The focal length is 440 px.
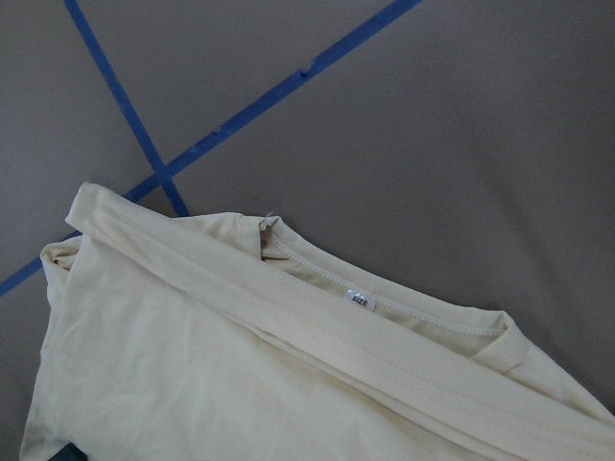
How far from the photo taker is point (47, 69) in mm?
357

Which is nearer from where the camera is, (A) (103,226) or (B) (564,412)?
(B) (564,412)

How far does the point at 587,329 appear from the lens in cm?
25.2

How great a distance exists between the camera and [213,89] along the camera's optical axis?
1.024 feet

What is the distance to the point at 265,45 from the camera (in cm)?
29.9

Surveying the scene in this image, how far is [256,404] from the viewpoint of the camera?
0.310 m

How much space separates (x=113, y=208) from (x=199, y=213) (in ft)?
0.199

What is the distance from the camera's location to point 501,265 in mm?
264

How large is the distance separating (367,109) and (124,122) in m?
0.186

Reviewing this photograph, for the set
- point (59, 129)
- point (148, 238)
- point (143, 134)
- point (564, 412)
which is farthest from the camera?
point (59, 129)

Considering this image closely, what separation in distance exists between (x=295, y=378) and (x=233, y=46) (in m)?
0.231

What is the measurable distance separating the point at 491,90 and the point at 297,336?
19.2 cm

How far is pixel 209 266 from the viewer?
0.983 feet

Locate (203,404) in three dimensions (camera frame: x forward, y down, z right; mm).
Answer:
(326, 129, -77)

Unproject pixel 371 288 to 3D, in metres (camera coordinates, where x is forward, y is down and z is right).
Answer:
(0.285, 0.038, 0.040)

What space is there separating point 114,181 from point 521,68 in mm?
292

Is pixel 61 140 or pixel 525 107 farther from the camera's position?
pixel 61 140

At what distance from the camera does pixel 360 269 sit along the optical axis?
11.27 inches

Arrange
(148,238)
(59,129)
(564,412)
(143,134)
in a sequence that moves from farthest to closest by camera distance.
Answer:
(59,129), (143,134), (148,238), (564,412)

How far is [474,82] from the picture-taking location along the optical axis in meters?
0.263

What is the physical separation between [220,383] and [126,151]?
0.615 feet

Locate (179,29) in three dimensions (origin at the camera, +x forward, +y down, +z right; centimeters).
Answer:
(31.8, -14.3, -9.3)

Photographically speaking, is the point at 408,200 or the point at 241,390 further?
the point at 241,390
